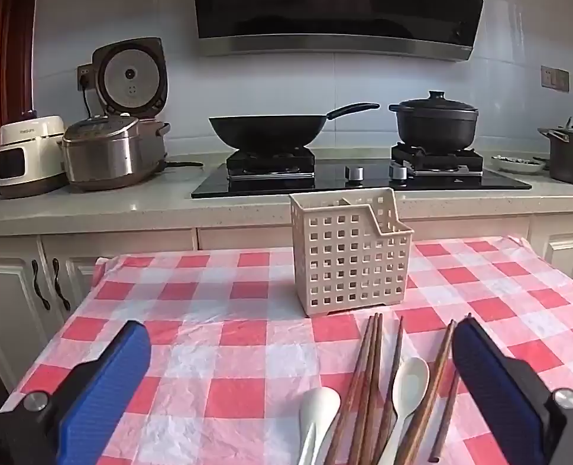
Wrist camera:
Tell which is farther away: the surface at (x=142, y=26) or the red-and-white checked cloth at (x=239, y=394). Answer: Between the surface at (x=142, y=26) and the red-and-white checked cloth at (x=239, y=394), the one lying at greater depth is the surface at (x=142, y=26).
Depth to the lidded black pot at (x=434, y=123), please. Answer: The estimated depth of the lidded black pot at (x=434, y=123) from the camera is 848 mm.
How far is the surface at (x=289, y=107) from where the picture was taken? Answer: In camera coordinates, the surface at (x=289, y=107) has a depth of 1187 mm.
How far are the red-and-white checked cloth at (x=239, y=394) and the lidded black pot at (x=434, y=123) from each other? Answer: The distance separating the red-and-white checked cloth at (x=239, y=394) and the lidded black pot at (x=434, y=123) is roughly 796 mm.
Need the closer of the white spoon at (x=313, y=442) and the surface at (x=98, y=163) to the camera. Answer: Of the white spoon at (x=313, y=442) and the surface at (x=98, y=163), the camera is closer to the white spoon at (x=313, y=442).
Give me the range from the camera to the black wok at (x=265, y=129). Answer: The distance between the lens and the black wok at (x=265, y=129) is 825 mm.
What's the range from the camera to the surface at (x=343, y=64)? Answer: Measured from the camera, the surface at (x=343, y=64) is 1144 mm away.
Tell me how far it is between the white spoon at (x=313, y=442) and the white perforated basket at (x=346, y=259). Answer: Measured in 3D, the distance from the white spoon at (x=313, y=442) to the white perforated basket at (x=346, y=259) is 235 mm.
